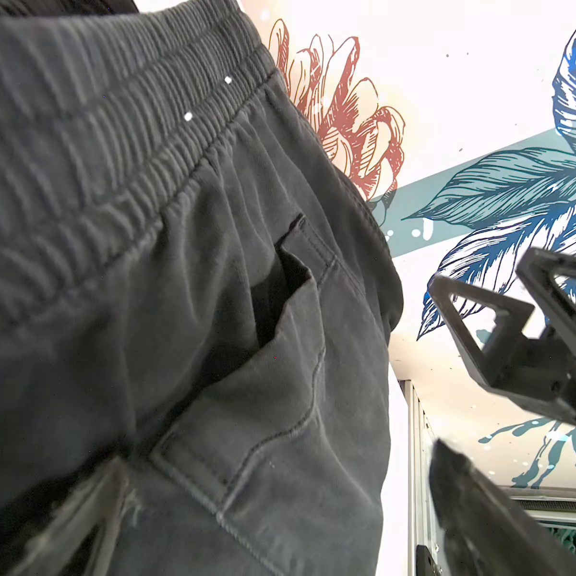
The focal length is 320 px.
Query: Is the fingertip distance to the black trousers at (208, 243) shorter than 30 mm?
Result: No
